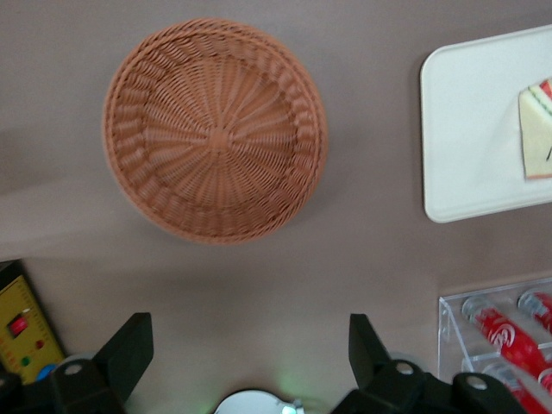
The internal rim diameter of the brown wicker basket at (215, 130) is 273 mm.
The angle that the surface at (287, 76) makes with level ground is 64 deg.
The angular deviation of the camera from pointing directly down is 21 deg.
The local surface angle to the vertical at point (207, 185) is 89 deg.
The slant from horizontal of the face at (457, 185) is 0 deg.
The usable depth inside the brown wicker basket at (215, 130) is 46 mm.
